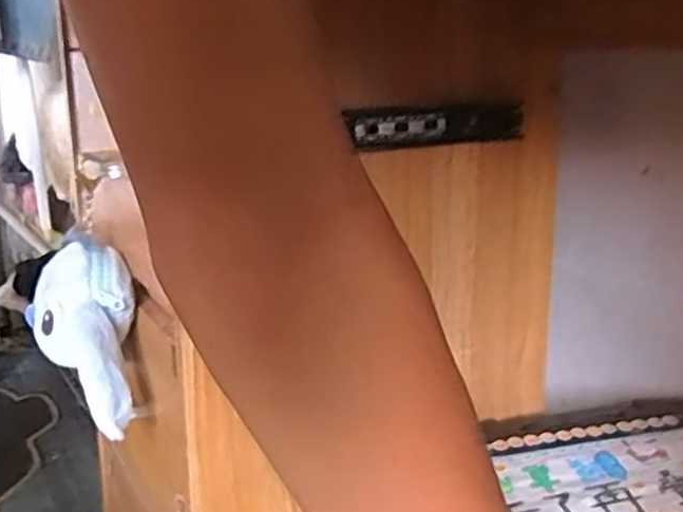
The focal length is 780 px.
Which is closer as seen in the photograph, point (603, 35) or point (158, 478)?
point (603, 35)

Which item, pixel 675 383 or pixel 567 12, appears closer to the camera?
pixel 567 12

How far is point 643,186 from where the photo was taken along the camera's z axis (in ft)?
2.400

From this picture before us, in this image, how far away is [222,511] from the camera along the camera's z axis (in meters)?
0.544

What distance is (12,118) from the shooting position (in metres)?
1.652

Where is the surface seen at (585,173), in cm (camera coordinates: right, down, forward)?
(24.4, -8.2, 77.5)

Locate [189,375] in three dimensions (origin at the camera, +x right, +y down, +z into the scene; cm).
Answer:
(-10.1, 7.9, 51.7)

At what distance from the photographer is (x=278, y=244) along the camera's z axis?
0.215 metres

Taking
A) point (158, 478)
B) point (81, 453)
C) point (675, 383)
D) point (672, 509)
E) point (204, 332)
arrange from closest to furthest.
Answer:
point (204, 332)
point (672, 509)
point (158, 478)
point (675, 383)
point (81, 453)

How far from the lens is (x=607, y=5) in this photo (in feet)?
1.868

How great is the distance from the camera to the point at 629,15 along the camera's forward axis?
555 millimetres

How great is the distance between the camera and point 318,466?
9.58 inches

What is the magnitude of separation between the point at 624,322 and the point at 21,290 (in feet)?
2.348

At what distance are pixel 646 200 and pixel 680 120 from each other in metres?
0.079

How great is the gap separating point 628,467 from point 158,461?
14.09 inches

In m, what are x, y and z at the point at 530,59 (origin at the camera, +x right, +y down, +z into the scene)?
(0.148, -0.154, 0.607)

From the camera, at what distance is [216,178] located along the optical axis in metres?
0.205

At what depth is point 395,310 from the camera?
0.236 metres

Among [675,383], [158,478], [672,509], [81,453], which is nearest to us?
[672,509]

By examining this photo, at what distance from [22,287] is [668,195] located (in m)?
0.757

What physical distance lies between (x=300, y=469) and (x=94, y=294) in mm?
374

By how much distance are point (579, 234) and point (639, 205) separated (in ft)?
0.224
